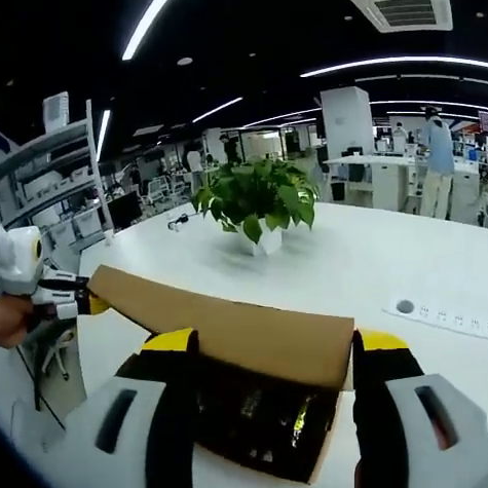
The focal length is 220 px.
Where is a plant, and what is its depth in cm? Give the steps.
Pixel: (269, 190)
Edge pixels: (250, 164), (260, 236)
Apparent size = √((260 − 250)² + (236 − 164)²) = 73 px
True size ≈ 18.4 cm
Distance = focal length × true size / apparent size = 220 × 18.4 / 73 = 55.5 cm
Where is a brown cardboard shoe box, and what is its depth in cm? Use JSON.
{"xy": [274, 364], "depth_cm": 9.1}
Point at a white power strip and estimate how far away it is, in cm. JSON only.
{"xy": [436, 317], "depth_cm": 32.1}
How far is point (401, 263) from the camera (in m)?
0.51
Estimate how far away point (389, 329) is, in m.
0.34
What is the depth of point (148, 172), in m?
5.05
